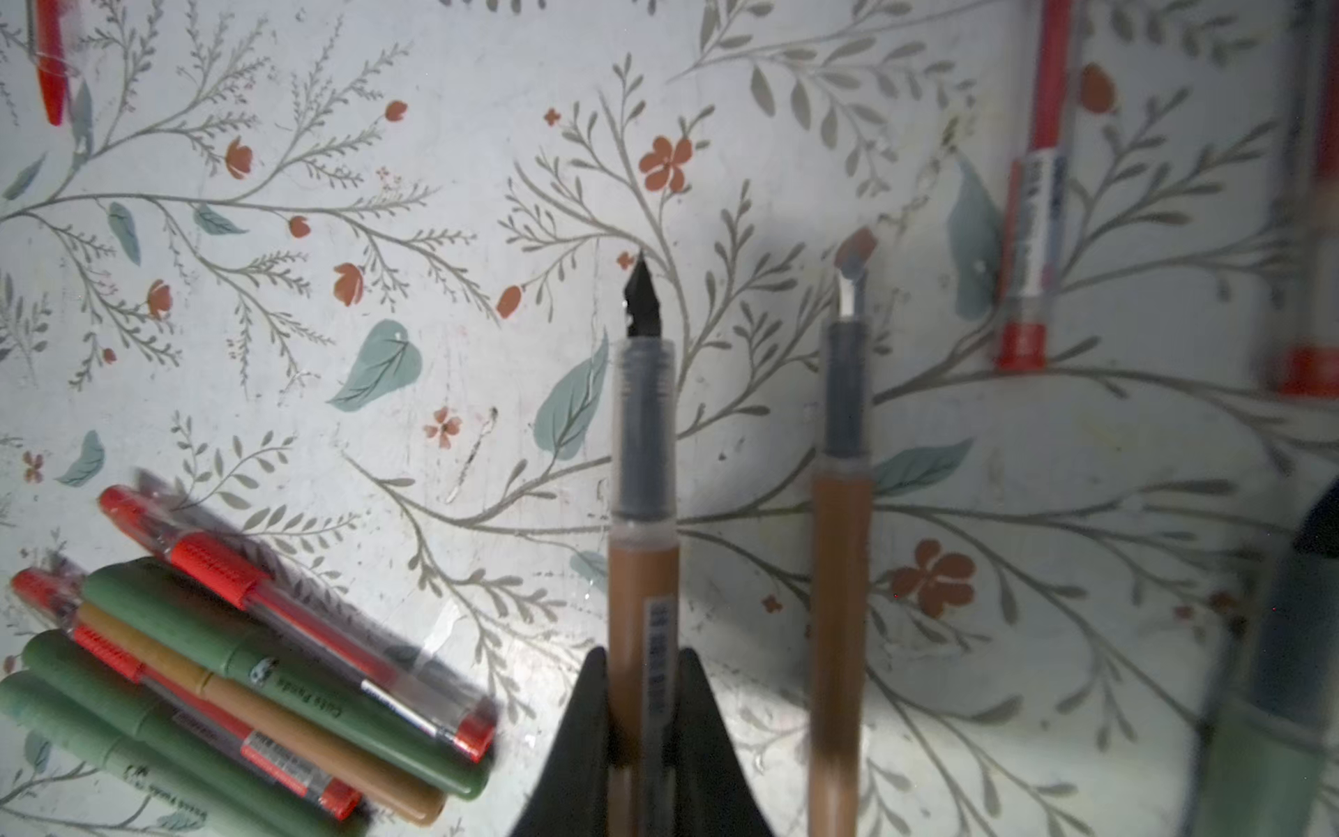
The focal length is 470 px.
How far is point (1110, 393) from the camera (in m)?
0.092
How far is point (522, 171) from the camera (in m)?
0.122
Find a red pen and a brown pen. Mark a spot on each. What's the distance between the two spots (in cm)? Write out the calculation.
Red pen: at (1034, 219), depth ~ 8.7 cm
Brown pen: at (844, 486), depth ~ 9.5 cm
Gap in the image plane ~ 5.7 cm
Depth gap = 9.5 - 8.7 = 0.8 cm
Total distance = sqrt(gap in the image plane**2 + depth gap**2) = sqrt(5.7**2 + 0.8**2) = 5.8 cm
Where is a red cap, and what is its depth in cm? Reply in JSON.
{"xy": [1025, 335], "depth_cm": 8.9}
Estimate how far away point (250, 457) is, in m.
0.149
